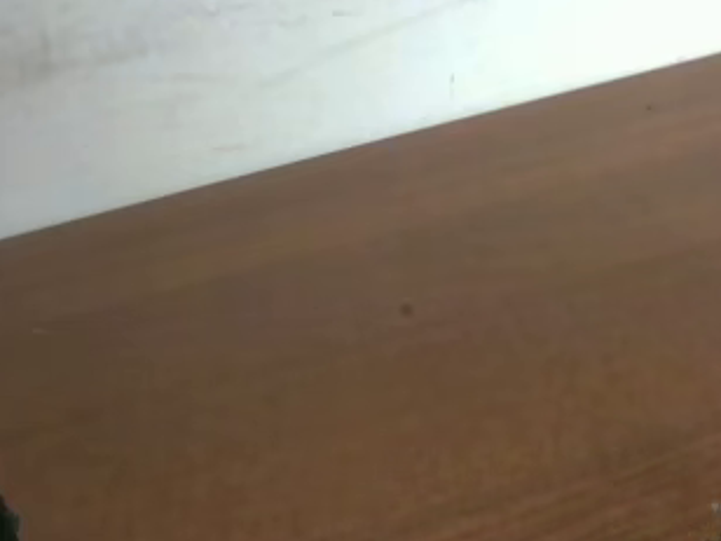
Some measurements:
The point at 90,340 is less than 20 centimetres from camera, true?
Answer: no
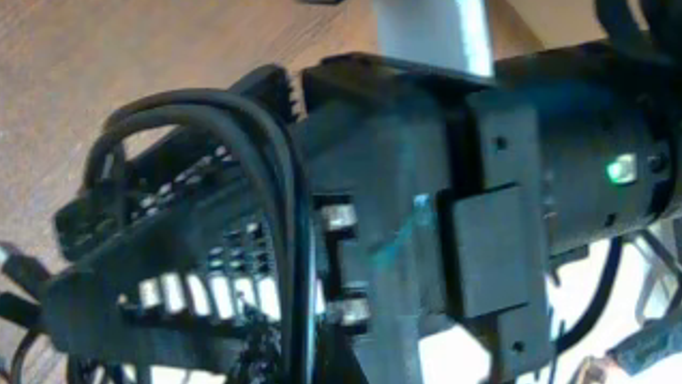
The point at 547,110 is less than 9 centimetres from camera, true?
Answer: no
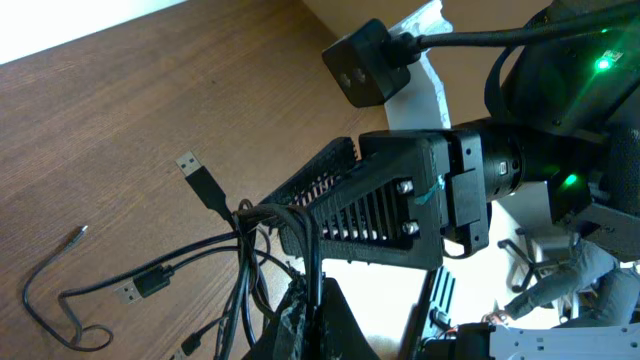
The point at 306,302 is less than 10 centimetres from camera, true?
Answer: yes
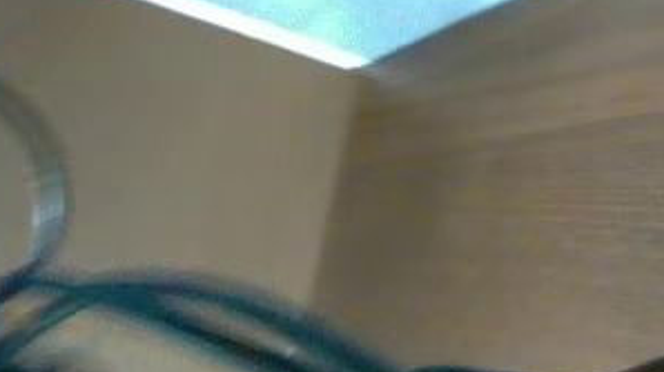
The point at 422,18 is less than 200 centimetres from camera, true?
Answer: yes
